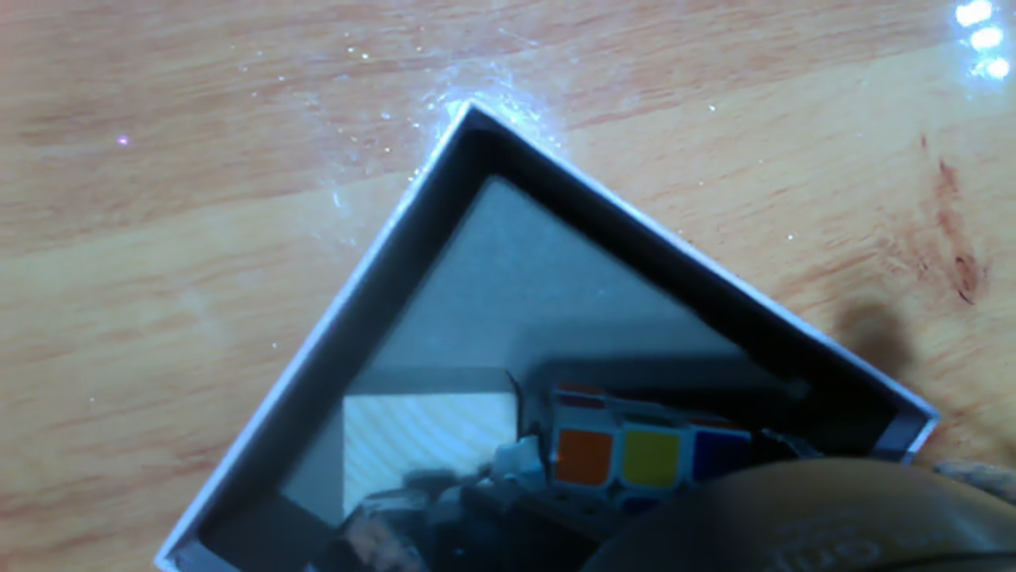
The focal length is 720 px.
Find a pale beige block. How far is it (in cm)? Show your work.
Pixel: (427, 445)
Edge pixels: (342, 456), (495, 450)
Apparent size = √((495 − 342)² + (456 − 450)²) = 153 px
Actual size ≈ 4.3 cm
Depth = focal length × actual size / apparent size = 720 × 4.3 / 153 = 20.2 cm
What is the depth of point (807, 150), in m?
0.258
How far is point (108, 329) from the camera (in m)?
0.256
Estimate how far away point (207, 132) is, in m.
0.254
